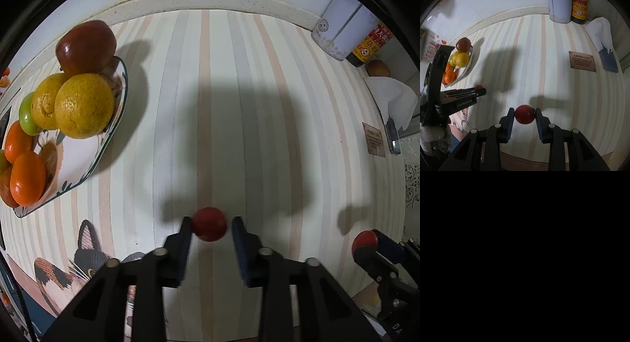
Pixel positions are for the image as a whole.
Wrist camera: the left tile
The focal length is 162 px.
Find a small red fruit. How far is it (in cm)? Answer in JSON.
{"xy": [209, 224], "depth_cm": 11.6}
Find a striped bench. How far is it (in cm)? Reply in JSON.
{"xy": [236, 105], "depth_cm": 14.6}
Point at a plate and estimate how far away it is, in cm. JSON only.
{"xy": [78, 168], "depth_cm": 12.0}
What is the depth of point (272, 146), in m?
0.14
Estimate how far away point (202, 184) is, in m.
0.14
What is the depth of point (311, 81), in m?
0.16
